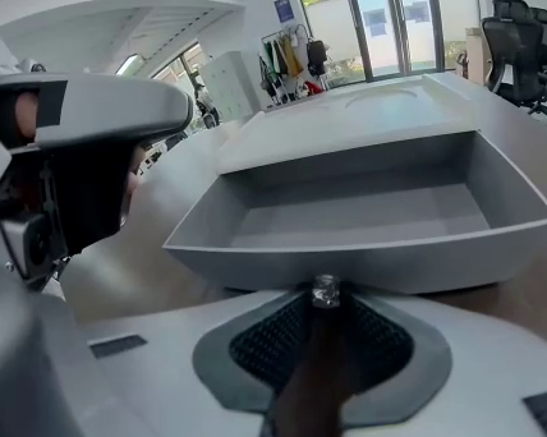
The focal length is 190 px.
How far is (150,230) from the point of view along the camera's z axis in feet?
1.33

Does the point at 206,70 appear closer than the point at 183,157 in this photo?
No

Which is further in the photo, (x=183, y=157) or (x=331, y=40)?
(x=331, y=40)

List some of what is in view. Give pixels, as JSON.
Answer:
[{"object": "part-open drawer", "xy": [353, 217]}]

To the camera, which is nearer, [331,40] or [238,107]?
[331,40]

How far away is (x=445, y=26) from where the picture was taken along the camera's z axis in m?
1.51

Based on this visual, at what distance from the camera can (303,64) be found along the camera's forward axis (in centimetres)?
289.3

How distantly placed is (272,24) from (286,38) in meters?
0.52

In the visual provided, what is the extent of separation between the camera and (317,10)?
2377 millimetres

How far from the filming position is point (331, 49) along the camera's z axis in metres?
2.87

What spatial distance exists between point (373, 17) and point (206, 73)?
11.812ft

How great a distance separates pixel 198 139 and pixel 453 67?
472.5 cm

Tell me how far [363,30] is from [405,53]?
0.98m

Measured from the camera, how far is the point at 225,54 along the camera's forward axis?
10.021 feet

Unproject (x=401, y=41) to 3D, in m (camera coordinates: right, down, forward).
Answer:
(2.245, -3.378, 2.162)

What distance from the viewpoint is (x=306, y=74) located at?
3032 millimetres

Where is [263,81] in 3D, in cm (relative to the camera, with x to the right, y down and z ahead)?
(-33.0, -272.0, 335.6)

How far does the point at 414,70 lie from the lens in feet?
8.08
